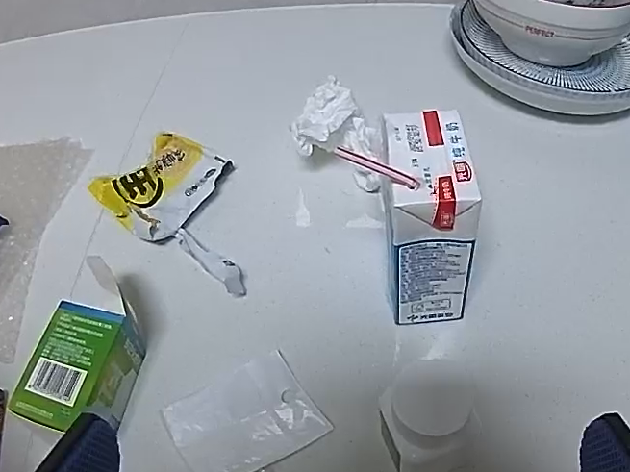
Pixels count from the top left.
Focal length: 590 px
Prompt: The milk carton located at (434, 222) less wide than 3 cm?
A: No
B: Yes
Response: A

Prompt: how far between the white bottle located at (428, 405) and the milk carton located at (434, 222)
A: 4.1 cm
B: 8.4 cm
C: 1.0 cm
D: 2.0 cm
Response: B

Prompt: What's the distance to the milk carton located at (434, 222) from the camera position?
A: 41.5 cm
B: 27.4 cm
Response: B

